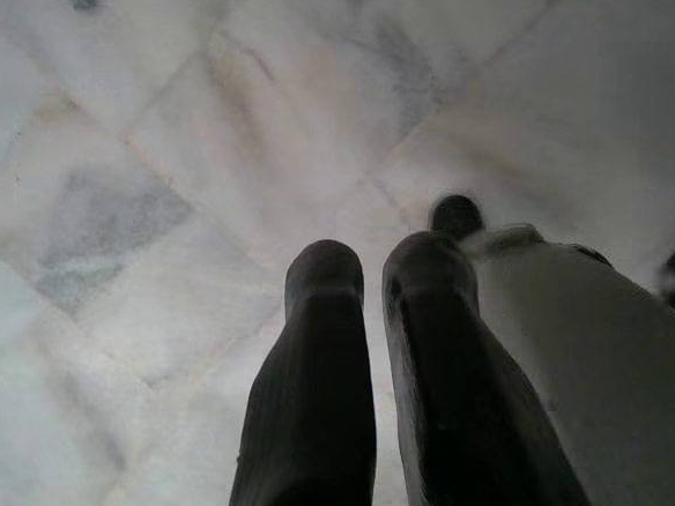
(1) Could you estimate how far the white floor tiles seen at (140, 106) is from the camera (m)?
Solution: I'd estimate 0.614 m.
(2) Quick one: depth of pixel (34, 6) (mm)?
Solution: Around 608 mm.
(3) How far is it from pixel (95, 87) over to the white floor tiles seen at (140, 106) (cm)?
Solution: That's roughly 6.6 cm.
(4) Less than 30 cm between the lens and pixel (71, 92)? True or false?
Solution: False.
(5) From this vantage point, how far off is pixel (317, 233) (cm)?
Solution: Estimated at 61.3 cm.
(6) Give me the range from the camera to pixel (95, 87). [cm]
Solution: Approximately 61.6 cm.
